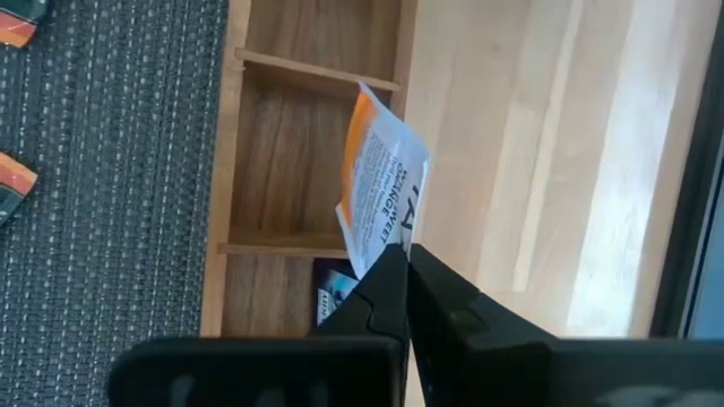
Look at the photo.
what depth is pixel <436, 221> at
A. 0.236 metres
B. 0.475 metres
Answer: A
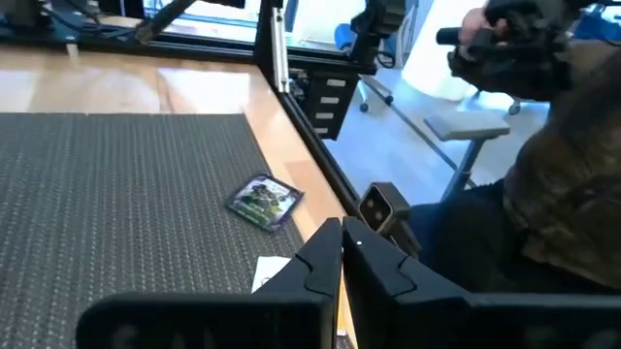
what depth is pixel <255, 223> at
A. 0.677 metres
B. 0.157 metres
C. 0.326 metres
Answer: C
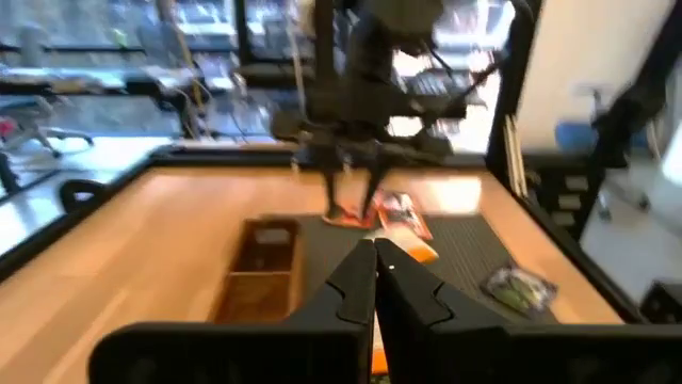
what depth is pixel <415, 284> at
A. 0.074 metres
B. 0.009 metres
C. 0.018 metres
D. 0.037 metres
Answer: A
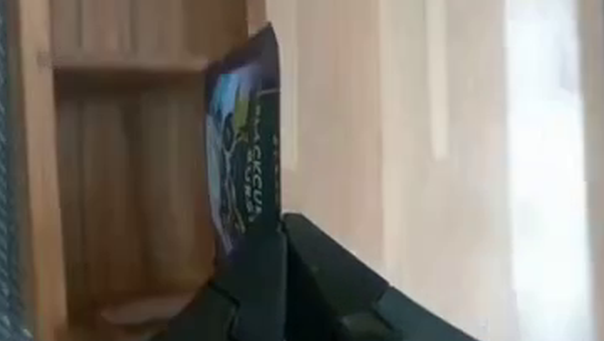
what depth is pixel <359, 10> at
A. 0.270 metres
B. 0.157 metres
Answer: A
